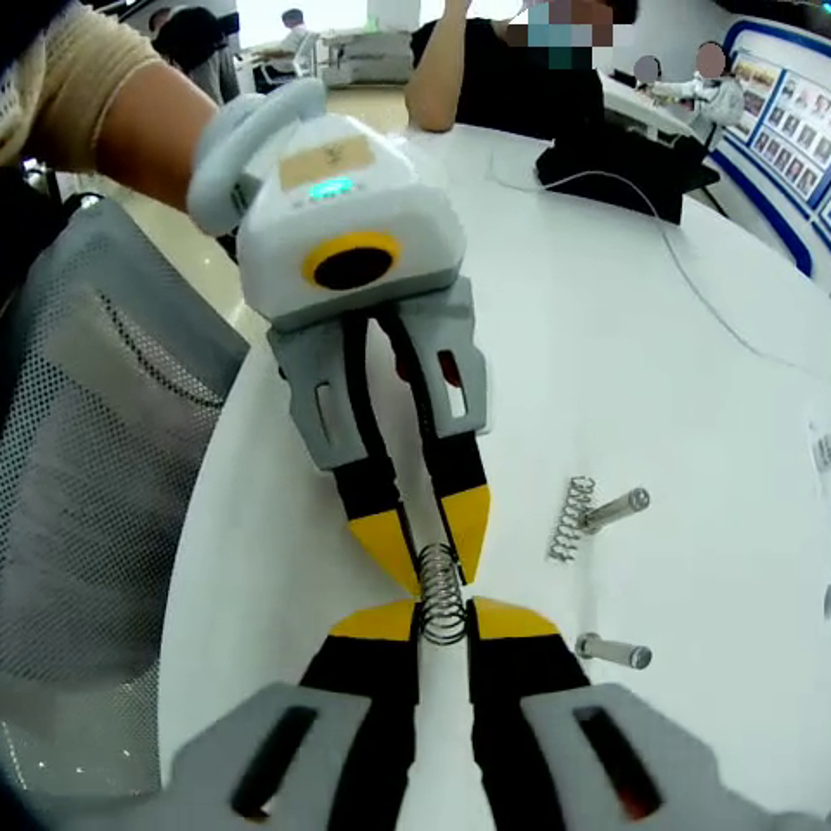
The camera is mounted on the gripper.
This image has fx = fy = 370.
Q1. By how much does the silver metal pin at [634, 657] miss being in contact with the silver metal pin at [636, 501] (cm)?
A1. 6.1

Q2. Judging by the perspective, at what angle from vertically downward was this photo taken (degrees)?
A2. 27

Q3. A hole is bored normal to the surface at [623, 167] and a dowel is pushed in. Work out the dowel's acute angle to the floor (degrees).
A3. 4

